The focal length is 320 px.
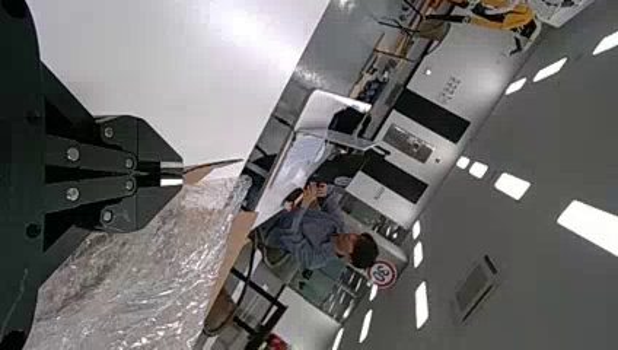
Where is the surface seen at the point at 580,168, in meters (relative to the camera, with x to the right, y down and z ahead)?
(2.939, -0.059, 3.382)

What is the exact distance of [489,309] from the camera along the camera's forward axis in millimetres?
3377

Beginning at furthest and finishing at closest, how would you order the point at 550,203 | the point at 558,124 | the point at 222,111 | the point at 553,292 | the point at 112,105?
the point at 558,124
the point at 550,203
the point at 553,292
the point at 222,111
the point at 112,105

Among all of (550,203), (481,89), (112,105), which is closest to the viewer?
(112,105)

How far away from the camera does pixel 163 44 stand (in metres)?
0.271

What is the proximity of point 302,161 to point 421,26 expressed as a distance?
3525mm

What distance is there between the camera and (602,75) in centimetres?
418.9

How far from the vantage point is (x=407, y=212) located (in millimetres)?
10610

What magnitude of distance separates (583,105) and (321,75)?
12.246ft

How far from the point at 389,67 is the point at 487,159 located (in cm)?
324.7

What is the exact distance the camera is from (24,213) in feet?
0.314

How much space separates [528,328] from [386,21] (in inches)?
144.92

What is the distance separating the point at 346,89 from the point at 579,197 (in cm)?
275.1

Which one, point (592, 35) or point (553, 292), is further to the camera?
point (592, 35)

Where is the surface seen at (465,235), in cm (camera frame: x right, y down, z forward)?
(268.8, 106.1, 539.8)

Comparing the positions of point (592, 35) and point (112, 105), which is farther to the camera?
point (592, 35)

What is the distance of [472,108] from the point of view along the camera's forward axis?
954.7 cm

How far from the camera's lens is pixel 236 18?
0.335 m

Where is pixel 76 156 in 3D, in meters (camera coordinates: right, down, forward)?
(-0.088, -0.006, 0.118)

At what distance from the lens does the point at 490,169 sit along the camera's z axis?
248.32 inches

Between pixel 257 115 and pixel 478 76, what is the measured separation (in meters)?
10.646

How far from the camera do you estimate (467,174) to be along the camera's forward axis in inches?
307.15

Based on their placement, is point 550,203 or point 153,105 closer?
point 153,105
